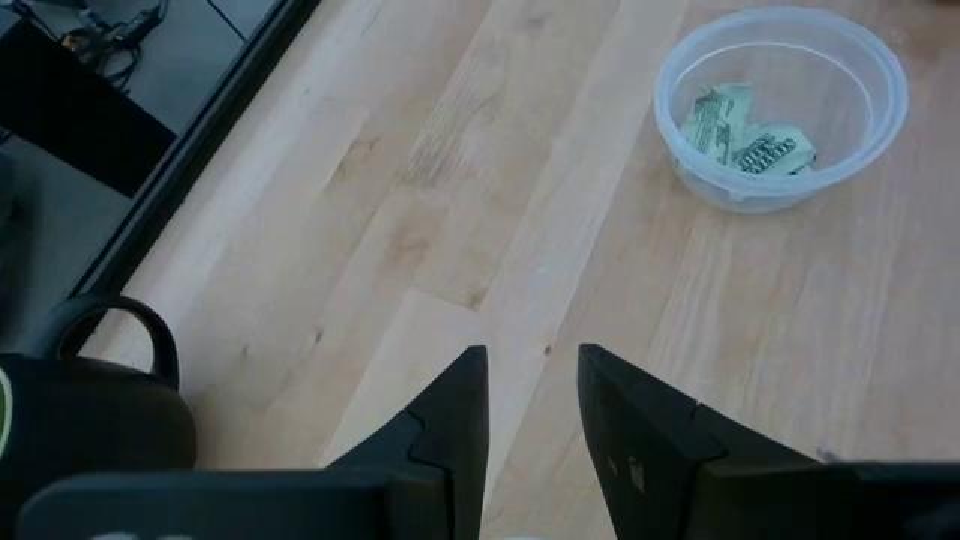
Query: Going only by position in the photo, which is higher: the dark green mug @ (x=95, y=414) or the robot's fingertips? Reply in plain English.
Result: The robot's fingertips are higher in the photo.
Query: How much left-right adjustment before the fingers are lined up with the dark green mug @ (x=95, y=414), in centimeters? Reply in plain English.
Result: Compared with the fingertips, the dark green mug @ (x=95, y=414) sits off to the side by 19 cm to the left.
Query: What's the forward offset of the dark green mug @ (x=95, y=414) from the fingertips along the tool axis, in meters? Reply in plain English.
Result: In the gripper's forward direction, the gap from the tips to the dark green mug @ (x=95, y=414) measures 0.09 m.
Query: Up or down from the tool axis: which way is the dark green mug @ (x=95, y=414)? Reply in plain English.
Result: In the gripper frame, pointing straight at the dark green mug @ (x=95, y=414) requires the gripper to move down.
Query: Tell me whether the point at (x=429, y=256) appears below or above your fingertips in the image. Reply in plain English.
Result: The point at (x=429, y=256) appears above the fingertips in the image.
